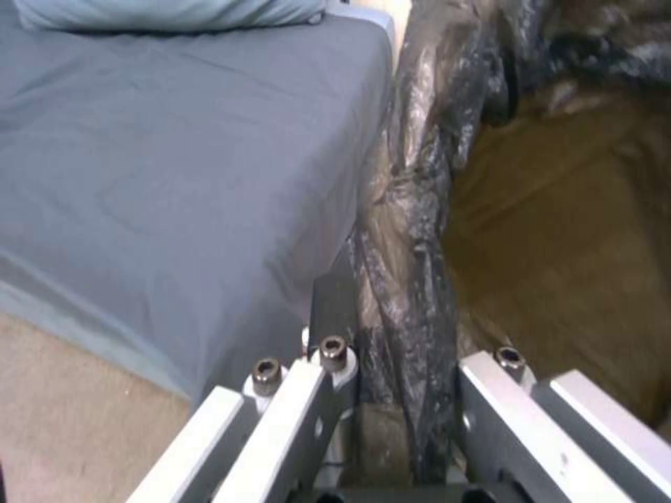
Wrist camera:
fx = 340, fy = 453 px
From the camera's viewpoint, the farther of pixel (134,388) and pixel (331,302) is pixel (134,388).
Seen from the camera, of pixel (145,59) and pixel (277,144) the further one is pixel (145,59).
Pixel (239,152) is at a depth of 465 millimeters.
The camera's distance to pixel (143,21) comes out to 705 millimeters.
